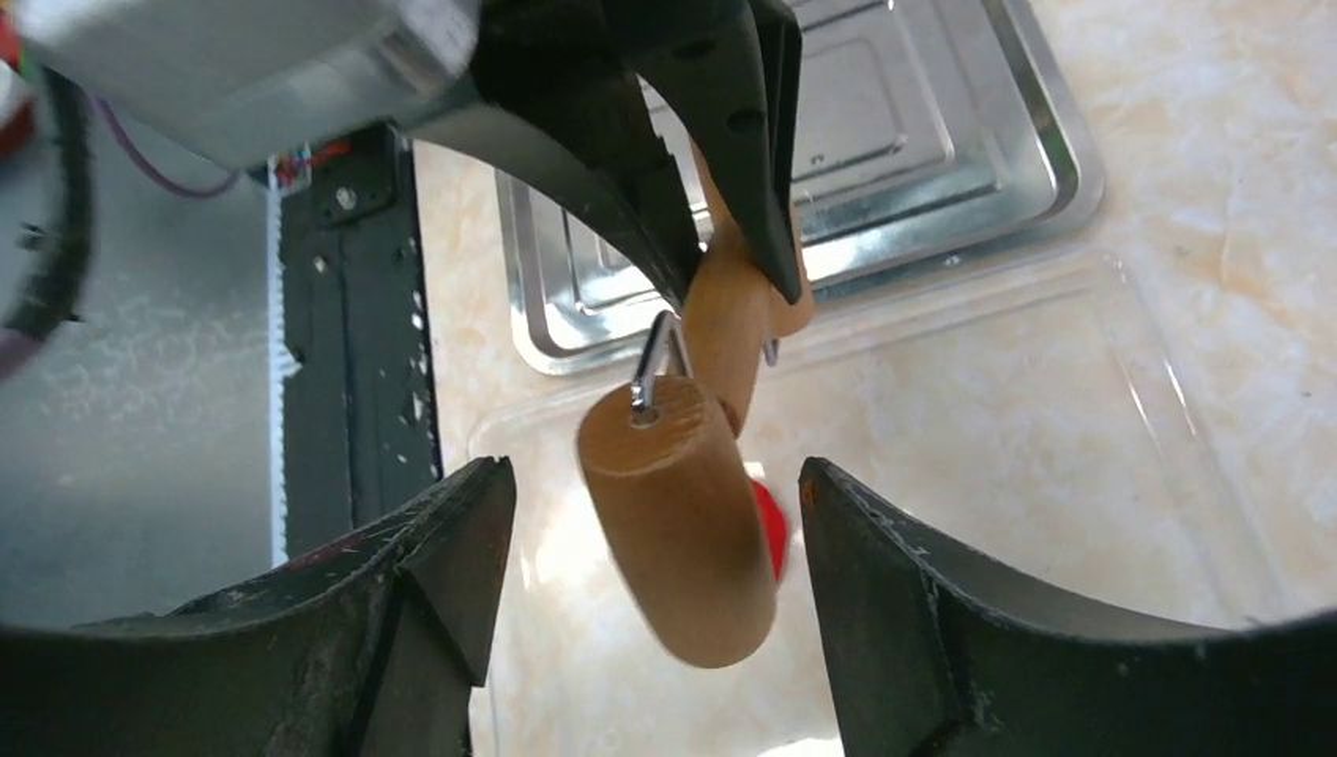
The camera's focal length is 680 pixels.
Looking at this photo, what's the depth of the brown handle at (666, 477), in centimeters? 11.0 cm
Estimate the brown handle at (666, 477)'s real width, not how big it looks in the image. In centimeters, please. 2.8 cm
